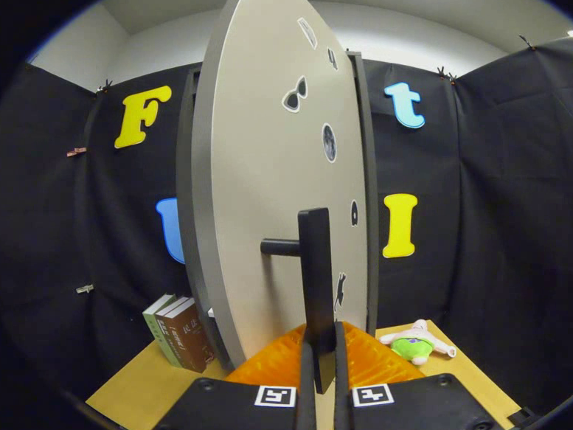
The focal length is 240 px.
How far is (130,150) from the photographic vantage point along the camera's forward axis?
2.727 ft

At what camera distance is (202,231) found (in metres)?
0.110

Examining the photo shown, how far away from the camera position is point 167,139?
32.85 inches

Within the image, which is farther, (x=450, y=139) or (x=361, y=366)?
(x=450, y=139)

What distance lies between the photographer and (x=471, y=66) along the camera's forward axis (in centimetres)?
93.1

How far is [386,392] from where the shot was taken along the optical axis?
0.056 m

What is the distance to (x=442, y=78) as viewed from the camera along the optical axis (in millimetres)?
945

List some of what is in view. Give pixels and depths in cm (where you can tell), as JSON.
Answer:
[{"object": "grey cabinet door", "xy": [261, 187]}, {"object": "green-and-pink plush toy", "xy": [416, 344], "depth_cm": 58.3}]

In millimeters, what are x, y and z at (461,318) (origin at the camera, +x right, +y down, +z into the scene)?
(947, 677, 969)

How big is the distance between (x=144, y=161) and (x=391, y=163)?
3.437 ft

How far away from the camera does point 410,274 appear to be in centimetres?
104.0

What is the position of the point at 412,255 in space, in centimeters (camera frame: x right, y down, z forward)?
(59.7, 22.4, 102.9)

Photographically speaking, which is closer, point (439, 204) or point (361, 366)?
point (361, 366)

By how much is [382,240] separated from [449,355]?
63.6 cm

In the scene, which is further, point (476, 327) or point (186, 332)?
point (476, 327)

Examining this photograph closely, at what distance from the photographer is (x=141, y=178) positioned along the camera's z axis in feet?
2.778

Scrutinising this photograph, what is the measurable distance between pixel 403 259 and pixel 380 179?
1.467ft

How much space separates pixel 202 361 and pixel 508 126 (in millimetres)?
1557
